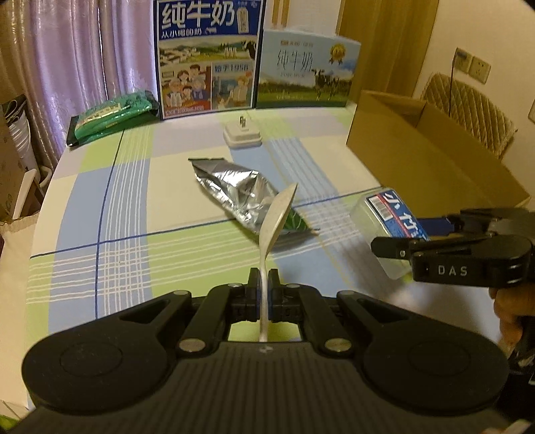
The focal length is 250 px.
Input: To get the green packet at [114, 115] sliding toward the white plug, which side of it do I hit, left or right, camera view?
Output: left
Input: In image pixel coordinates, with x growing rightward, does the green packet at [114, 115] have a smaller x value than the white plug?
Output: yes
